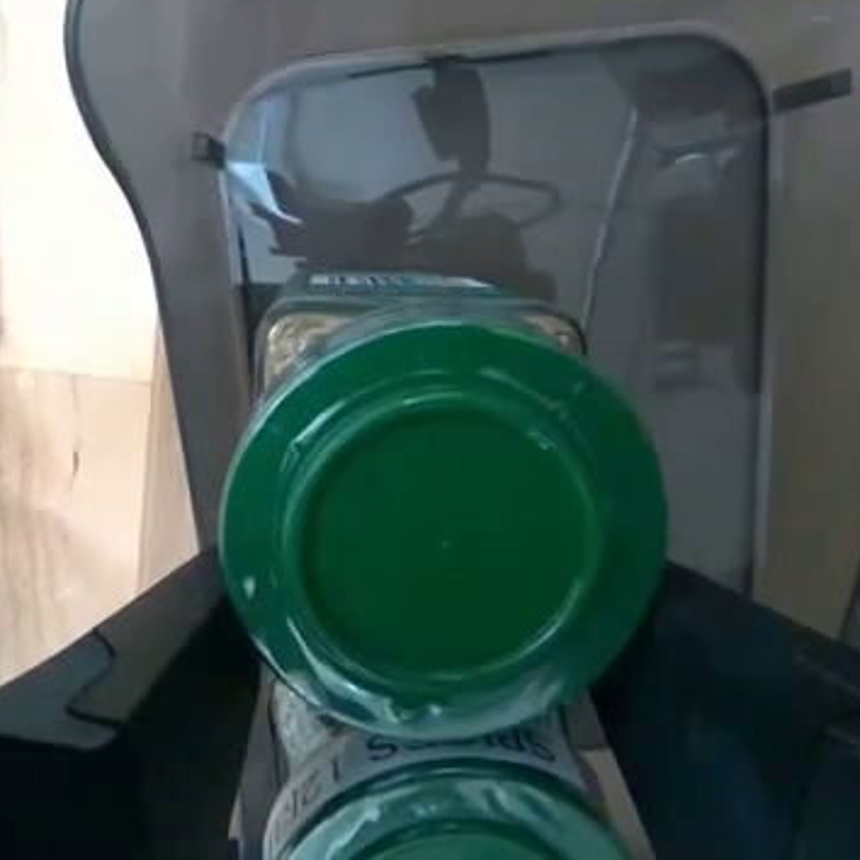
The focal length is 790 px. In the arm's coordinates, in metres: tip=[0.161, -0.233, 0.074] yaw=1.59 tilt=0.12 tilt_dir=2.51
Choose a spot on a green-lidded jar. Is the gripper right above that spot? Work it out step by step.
Green-lidded jar: at (440, 533)
Spot straight below the gripper: (404, 568)
Gap right in the image ≈ -0.002 m
Gap up in the image ≈ 0.018 m
Image right, in the arm's axes = (cos(yaw), sin(yaw)) = (cos(1.59), sin(1.59)) = (-0.019, 1.000)
Image up, in the arm's axes = (-sin(yaw), cos(yaw)) = (-1.000, -0.019)
Move = gap right × image right + gap up × image up = -0.002 × (-0.019, 1.000) + 0.018 × (-1.000, -0.019) = (-0.018, -0.002) m
Goal = tip + move = (0.161, -0.233) + (-0.018, -0.002) = (0.143, -0.235) m
Length of the move = √((-0.018)² + (-0.002)²) = 0.018 m
Lined up (within 0.02 m)? 0.018 < 0.02, so yes
